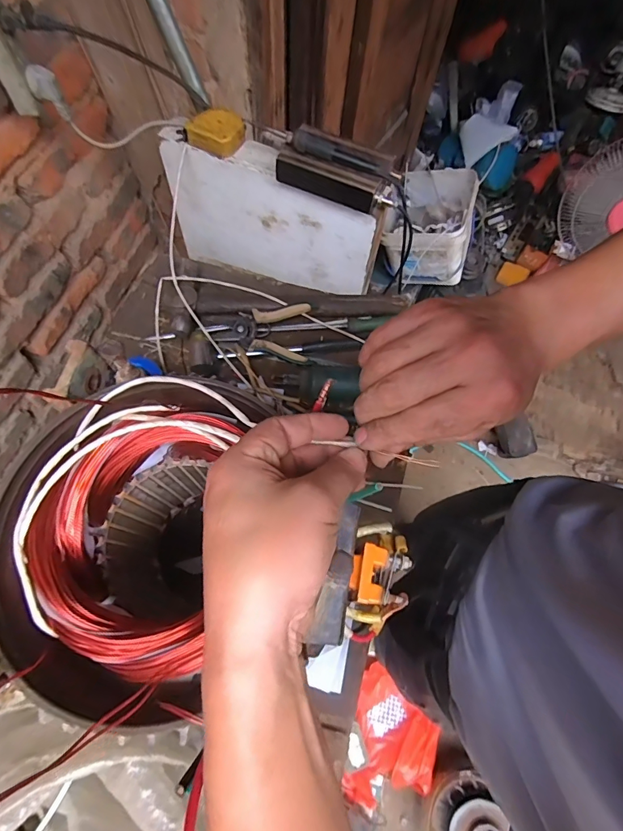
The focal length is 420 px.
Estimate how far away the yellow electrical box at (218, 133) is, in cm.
61.1
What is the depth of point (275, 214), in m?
0.68
